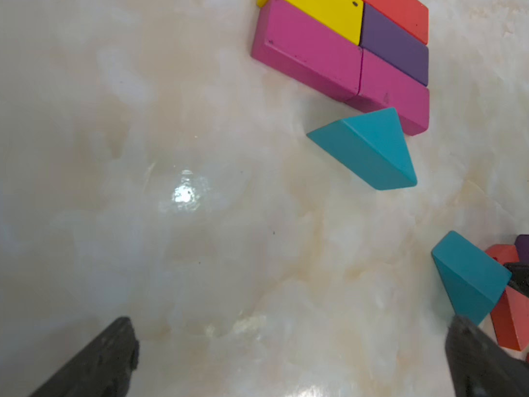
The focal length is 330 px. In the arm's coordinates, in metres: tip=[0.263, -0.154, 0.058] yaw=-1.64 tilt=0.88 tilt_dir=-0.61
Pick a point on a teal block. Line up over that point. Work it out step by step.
Teal block: pixel (474, 277)
Spot straight below the gripper: (230, 308)
Error right in the image ≈ 0.147 m
Error up in the image ≈ 0.005 m
Image right, in the arm's axes = (cos(yaw), sin(yaw)) = (cos(-1.64), sin(-1.64)) = (-0.069, -0.998)
Image up, in the arm's axes = (-sin(yaw), cos(yaw)) = (0.998, -0.069)
Move = error right × image right + error up × image up = 0.147 × (-0.069, -0.998) + 0.005 × (0.998, -0.069) = (-0.005, -0.147) m
Goal = tip + move = (0.263, -0.154) + (-0.005, -0.147) = (0.258, -0.301) m
Length of the move = √((-0.005)² + (-0.147)²) = 0.147 m
Lined up before moving (within 0.02 m)? 0.147 ≥ 0.02, so no
